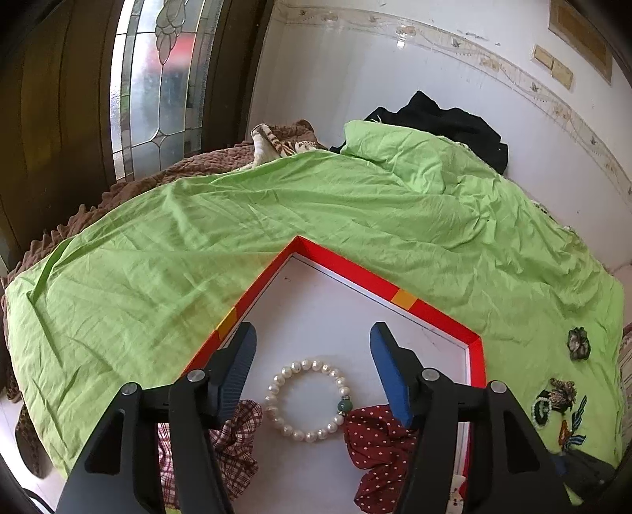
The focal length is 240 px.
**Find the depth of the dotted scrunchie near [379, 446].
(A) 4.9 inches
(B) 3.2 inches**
A

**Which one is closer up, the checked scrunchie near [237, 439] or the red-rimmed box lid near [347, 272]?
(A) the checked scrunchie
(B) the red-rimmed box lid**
A

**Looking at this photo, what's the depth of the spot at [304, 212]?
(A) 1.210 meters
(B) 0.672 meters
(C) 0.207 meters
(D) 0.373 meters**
D

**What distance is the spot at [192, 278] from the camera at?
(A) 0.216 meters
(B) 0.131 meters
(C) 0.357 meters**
A

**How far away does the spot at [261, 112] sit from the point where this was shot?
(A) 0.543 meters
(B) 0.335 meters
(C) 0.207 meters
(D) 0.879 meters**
D

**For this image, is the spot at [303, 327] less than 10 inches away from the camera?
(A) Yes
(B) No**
A

